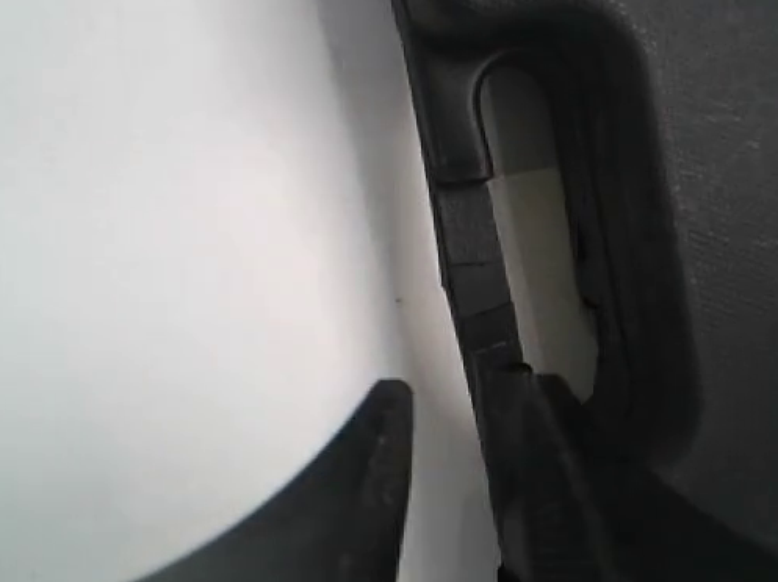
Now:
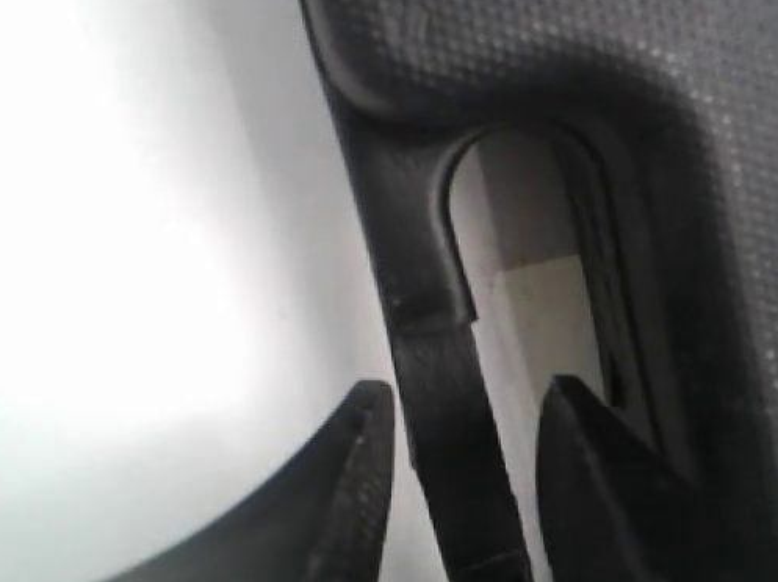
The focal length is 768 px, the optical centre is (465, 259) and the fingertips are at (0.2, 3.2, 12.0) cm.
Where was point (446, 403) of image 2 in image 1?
[470, 237]
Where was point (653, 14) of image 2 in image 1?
out of view
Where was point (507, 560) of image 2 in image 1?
[506, 346]
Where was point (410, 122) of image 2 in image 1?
[464, 38]
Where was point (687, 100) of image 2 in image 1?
[630, 31]
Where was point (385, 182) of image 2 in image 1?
[441, 84]
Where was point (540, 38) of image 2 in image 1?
out of view
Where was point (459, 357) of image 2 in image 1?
[479, 206]
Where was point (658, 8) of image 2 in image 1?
out of view
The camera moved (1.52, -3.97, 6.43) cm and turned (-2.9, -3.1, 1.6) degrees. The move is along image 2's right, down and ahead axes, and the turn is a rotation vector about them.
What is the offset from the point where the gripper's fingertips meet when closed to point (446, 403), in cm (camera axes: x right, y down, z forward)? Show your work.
Same point in image 1: (470, 237)
Lens distortion: small
Corrected for the turn = (470, 237) rotated by (2.9, 3.1, -1.6) degrees = (511, 197)
Disparity in y = 197 - 403 = -206 px
Pixels from centre = 197 - 259 = -62 px
Depth = (focal length × move down - pixels from centre × move ahead) / disparity = (768 × (-3.97) - (-62) × 6.43) / (-206) = (-3048.96 - (-398.66)) / (-206) = -2650.3 / (-206) = 12.9 cm
Right of the camera = (x - centre x) × depth / focal length = (446 - 465) × 12.9 / 768 = -0.3 cm
Down from the camera = (y - centre y) × depth / focal length = (403 - 259) × 12.9 / 768 = 2.4 cm
From the fingertips = (right, down, depth) - fingertips = (-0.3, 2.4, 12.9) - (0.2, 3.2, 12.0) = (-0.5, -0.8, 0.9) cm
Between the fingers? maybe
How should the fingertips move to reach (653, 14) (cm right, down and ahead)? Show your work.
Same point in image 1: out of view, so can't triangulate
Depth by eye ≈ 10.2 cm
Right of the camera = (x - centre x) × depth / focal length = (653 - 465) × 10.2 / 768 = 2.5 cm
Down from the camera = (y - centre y) × depth / focal length = (14 - 259) × 10.2 / 768 = -3.3 cm
From the fingertips = (right, down, depth) - fingertips = (2.5, -3.3, 10.2) - (0.2, 3.2, 12.0) = (2.3, -6.5, -1.8) cm
Between the fingers? no
